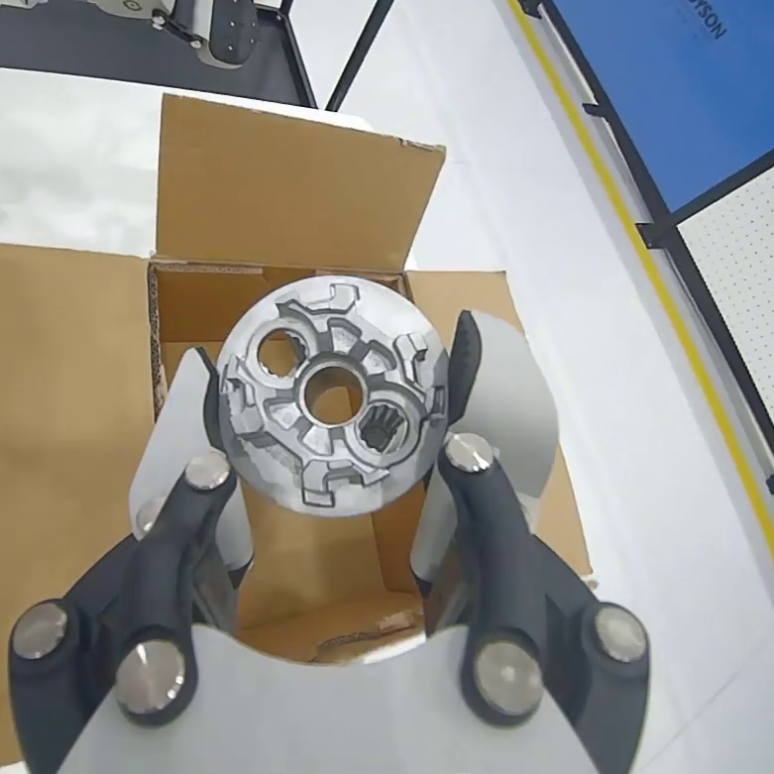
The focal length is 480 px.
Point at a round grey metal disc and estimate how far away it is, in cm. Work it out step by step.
Position in the image: (359, 330)
Endpoints: (332, 276), (332, 515)
Apparent span = 515 − 276 = 239 px
Physical span ≈ 6.1 cm
Distance from the camera = focal length × physical span ÷ apparent span = 480 × 6.1 ÷ 239 = 12.3 cm
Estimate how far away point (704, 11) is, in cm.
188.0
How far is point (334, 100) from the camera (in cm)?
91.6
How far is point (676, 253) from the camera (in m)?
2.122
